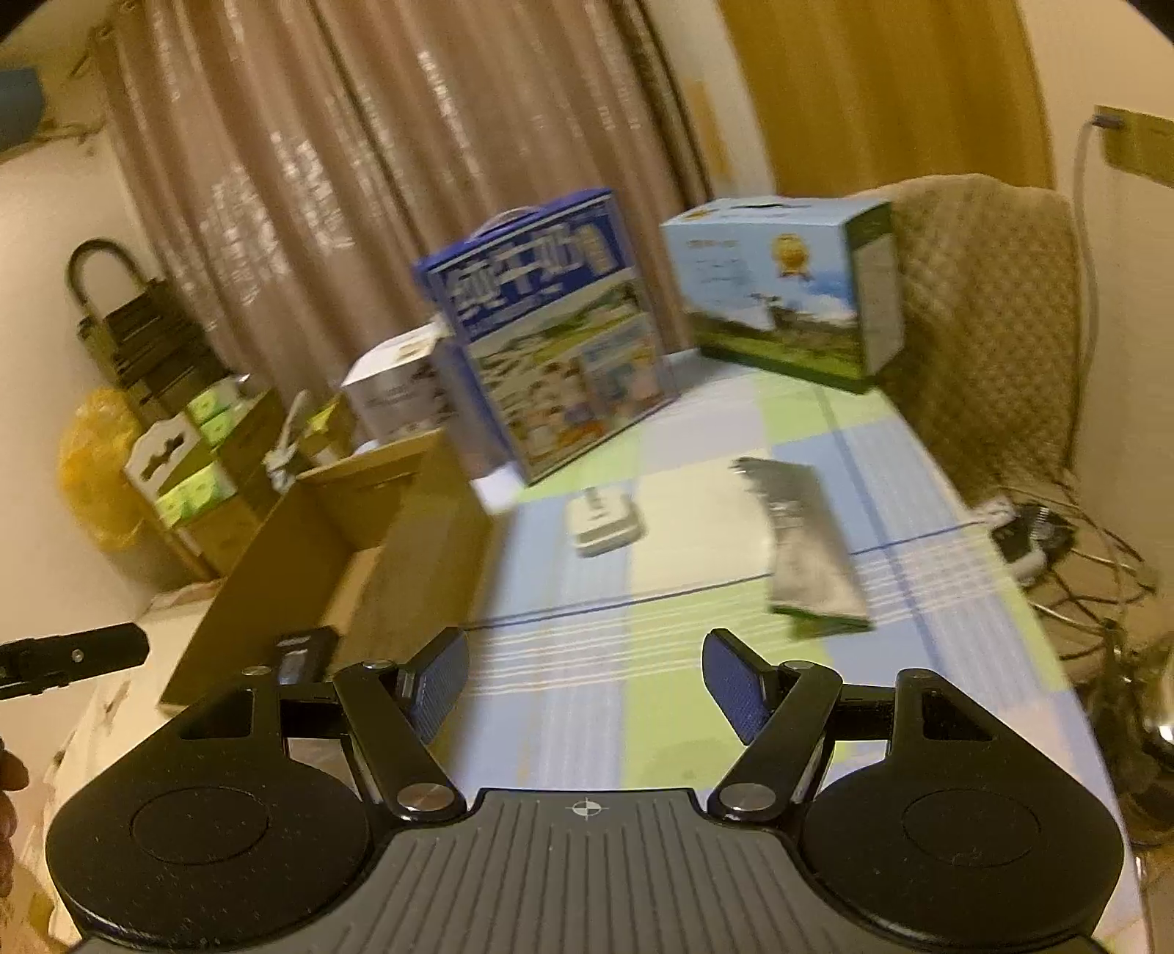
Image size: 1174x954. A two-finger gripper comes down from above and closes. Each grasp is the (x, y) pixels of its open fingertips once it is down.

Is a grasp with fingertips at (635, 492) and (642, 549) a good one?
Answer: No

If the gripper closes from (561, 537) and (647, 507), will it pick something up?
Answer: Yes

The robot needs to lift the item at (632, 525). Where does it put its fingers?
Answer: [[565, 534], [643, 508]]

